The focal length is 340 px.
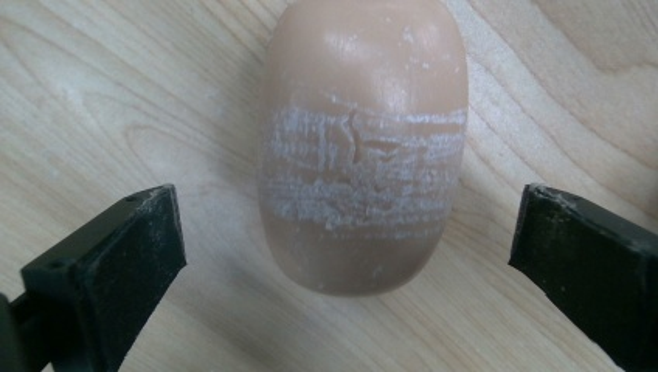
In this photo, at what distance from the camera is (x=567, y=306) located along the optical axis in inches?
2.95

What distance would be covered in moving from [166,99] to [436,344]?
13.4 cm

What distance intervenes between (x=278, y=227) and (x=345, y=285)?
28 millimetres

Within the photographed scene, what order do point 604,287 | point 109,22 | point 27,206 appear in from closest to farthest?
1. point 604,287
2. point 109,22
3. point 27,206

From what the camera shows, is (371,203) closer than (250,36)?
Yes

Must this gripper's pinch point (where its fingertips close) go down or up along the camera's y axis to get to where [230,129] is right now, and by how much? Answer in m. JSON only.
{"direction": "up", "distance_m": 0.024}

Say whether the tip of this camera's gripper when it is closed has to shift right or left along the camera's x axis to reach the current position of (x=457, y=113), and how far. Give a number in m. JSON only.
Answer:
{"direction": "right", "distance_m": 0.019}

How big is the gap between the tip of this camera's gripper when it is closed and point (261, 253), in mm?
38

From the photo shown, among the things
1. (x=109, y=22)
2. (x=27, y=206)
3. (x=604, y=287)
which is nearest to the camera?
(x=604, y=287)

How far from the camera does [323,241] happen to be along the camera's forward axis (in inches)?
3.27

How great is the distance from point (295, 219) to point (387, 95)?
0.111 feet

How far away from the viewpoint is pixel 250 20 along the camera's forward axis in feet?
0.31

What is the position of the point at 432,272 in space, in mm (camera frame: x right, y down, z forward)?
(38, 32, 123)

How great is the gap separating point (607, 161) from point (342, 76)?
9.4 centimetres

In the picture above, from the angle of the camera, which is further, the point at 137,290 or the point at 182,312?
the point at 182,312

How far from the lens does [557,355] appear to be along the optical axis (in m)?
0.13

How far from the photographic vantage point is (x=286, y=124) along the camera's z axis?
0.07 m

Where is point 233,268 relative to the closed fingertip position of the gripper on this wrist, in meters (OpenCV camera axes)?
(-0.044, 0.024, 0.011)

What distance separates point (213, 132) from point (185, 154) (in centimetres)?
1.2

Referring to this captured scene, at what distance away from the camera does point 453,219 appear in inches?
4.51

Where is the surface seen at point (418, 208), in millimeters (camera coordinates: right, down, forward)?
(21, 5, 77)

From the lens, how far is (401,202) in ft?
0.25

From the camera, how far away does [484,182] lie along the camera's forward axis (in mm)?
109

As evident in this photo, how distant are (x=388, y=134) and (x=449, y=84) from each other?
17 millimetres

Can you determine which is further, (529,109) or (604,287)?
(529,109)

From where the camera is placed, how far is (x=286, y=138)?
0.07 meters

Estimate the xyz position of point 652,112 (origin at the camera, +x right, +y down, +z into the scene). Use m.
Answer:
(0.096, -0.022, 0.100)
